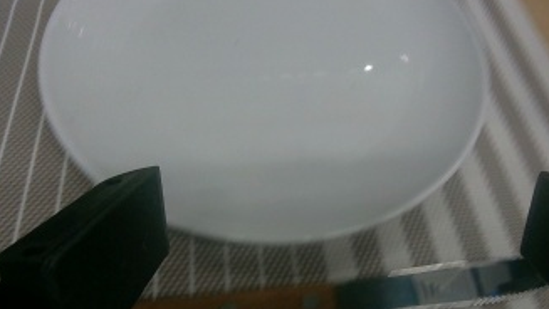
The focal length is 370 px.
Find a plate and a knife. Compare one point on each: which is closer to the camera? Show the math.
Plate: at (266, 94), depth ≈ 17.5 cm
Knife: at (308, 303), depth ≈ 12.5 cm
Depths: 12.5 < 17.5
Answer: knife
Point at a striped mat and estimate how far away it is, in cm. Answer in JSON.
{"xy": [5, 136], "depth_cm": 15.5}
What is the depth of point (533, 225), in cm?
8.9
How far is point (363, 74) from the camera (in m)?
0.19
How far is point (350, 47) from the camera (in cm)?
19.4
